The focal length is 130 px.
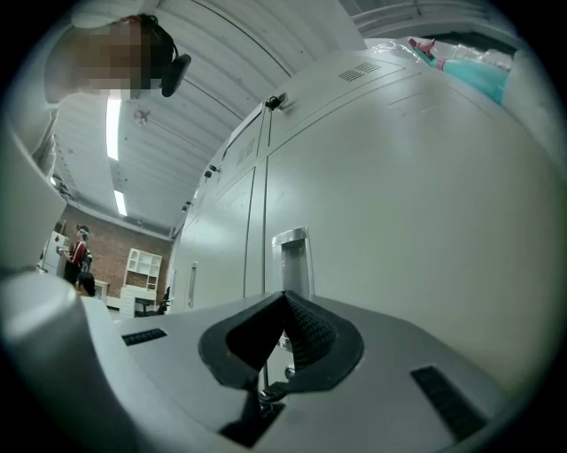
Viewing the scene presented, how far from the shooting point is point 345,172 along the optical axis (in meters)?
0.104

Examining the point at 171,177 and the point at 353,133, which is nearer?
the point at 353,133

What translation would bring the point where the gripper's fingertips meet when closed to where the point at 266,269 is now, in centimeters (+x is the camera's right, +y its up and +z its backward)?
(-1.1, 0.9, -2.3)

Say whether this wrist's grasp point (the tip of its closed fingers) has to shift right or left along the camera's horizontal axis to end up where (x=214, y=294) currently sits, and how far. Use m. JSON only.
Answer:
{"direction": "left", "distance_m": 0.101}

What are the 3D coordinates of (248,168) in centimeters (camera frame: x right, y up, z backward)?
(-6.7, 10.9, -24.0)

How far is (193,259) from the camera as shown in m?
0.307

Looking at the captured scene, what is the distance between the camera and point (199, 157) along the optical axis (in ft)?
5.573

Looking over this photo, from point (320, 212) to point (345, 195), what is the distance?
0.025 m

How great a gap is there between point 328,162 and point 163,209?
411.9 cm

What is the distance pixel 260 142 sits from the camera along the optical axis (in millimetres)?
253

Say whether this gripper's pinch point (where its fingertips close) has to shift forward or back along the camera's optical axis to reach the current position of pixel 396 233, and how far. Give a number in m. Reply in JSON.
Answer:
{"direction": "back", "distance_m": 0.038}

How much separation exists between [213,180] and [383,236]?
0.489 m

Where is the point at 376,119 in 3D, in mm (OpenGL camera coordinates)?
(91, 105, -95)

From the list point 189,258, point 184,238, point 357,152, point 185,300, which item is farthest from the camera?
point 184,238

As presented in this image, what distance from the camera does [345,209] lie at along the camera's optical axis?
96 mm

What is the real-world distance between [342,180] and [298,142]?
3.88 inches

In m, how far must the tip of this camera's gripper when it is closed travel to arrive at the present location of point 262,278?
0.027

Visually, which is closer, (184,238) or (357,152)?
(357,152)

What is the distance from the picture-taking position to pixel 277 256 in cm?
13.3

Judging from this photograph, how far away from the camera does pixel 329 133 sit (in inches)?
5.16

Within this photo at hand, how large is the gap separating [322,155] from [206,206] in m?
0.354

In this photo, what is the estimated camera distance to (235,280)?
6.19 inches

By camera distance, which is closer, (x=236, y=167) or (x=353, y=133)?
(x=353, y=133)

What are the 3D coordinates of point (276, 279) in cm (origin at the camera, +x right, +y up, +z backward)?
(-0.7, -5.3, -12.7)

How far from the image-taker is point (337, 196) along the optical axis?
4.07 inches

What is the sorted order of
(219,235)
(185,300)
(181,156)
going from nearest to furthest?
(219,235), (185,300), (181,156)

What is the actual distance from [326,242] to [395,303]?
0.200ft
